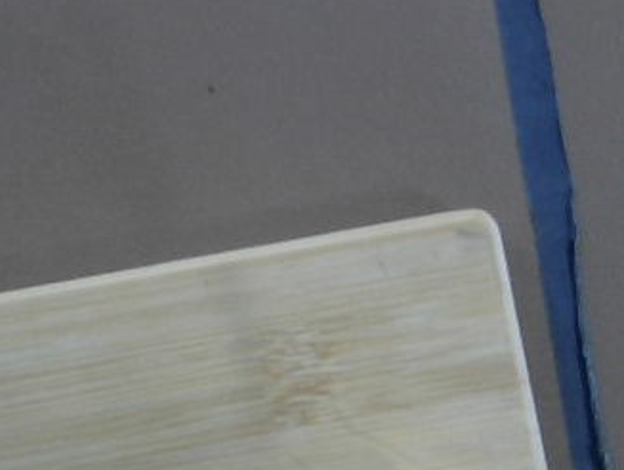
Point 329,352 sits 0.174m from the camera.
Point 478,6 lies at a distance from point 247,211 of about 0.065m.
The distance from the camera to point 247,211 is 0.184m.
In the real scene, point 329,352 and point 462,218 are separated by 0.038m, point to point.
